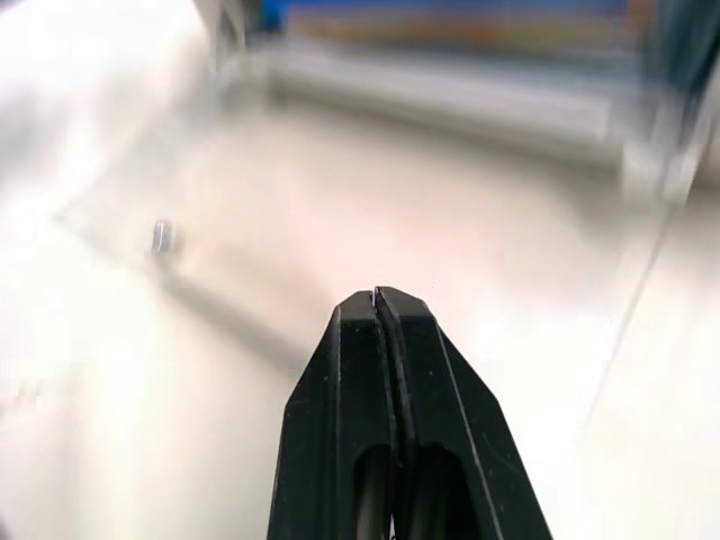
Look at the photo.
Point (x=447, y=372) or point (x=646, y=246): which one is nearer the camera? point (x=447, y=372)
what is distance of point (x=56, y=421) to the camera 7.2 inches
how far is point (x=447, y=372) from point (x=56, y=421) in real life 7.4 inches
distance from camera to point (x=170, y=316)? 7.7 inches
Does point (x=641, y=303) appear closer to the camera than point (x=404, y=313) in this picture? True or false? false
